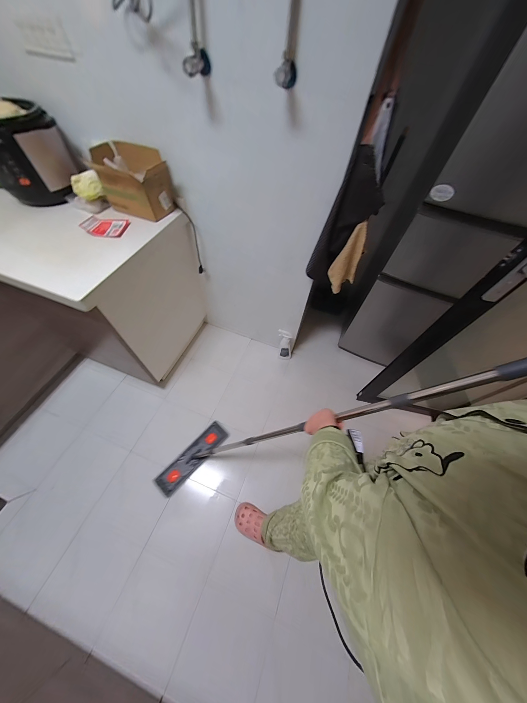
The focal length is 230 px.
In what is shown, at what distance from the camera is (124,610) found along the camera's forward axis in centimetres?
91.6

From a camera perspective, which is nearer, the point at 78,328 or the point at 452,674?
the point at 452,674

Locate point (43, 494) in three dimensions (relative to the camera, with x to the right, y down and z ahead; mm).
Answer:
(-1043, 677, 1075)

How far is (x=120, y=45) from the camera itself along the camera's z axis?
25.19 inches

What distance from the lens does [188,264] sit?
45.64 inches

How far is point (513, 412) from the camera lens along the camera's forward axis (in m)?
0.27

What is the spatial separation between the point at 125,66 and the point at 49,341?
3.912 ft

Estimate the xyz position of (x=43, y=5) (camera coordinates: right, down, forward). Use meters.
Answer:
(-0.624, -0.979, 0.643)

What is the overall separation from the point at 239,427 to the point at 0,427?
3.970 ft

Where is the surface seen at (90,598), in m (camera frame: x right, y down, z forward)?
(-0.696, 0.996, 0.915)

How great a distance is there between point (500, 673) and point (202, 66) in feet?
3.46

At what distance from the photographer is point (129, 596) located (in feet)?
3.08

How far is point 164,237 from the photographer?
102.9cm

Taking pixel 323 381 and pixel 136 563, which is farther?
pixel 323 381

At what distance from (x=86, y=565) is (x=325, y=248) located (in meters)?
1.64

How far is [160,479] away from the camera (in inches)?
44.57

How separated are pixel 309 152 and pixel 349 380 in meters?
1.24

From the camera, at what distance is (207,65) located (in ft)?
2.00

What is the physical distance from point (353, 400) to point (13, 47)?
6.658 feet

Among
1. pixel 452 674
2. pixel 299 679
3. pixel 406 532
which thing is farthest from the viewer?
pixel 299 679

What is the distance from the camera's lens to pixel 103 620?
0.90 m

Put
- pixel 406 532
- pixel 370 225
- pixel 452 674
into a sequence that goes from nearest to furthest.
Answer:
pixel 452 674 → pixel 406 532 → pixel 370 225

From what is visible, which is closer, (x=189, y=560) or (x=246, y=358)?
(x=189, y=560)
